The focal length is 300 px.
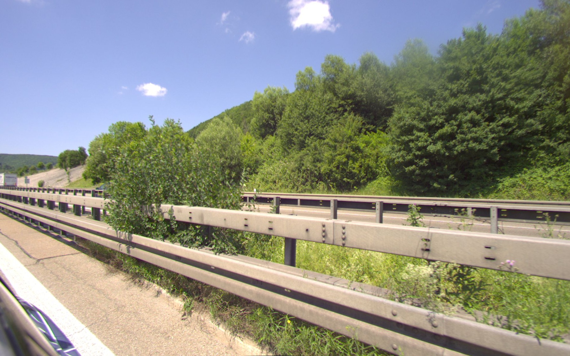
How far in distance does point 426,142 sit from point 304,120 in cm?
1507

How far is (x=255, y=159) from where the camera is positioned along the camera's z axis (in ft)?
128

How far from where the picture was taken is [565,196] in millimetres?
16855

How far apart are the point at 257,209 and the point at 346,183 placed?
22294 mm

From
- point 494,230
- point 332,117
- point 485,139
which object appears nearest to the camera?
point 494,230

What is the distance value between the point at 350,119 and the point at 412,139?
635cm

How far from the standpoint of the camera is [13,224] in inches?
418

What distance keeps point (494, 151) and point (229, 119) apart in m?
28.2

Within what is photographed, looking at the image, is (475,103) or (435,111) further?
(435,111)

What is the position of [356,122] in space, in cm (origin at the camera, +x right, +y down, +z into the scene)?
(691, -488, 2711)

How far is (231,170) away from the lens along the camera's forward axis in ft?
12.4

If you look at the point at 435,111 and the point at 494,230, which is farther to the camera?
the point at 435,111

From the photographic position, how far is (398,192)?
75.7ft

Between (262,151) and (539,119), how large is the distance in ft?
93.7

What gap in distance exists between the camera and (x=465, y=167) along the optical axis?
21.0m

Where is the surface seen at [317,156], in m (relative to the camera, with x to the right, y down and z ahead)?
(3.61, -1.90, 28.76)

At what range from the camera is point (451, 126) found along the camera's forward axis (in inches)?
754

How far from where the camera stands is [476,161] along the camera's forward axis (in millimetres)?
19368

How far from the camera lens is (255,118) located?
42932mm

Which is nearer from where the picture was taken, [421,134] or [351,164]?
[421,134]

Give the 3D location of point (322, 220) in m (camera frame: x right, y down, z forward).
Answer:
(1.69, 1.71, 11.88)

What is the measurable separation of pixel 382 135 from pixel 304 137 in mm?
7953

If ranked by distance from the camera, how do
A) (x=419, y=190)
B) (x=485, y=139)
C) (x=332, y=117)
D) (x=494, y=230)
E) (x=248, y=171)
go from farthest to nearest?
(x=332, y=117)
(x=419, y=190)
(x=485, y=139)
(x=248, y=171)
(x=494, y=230)
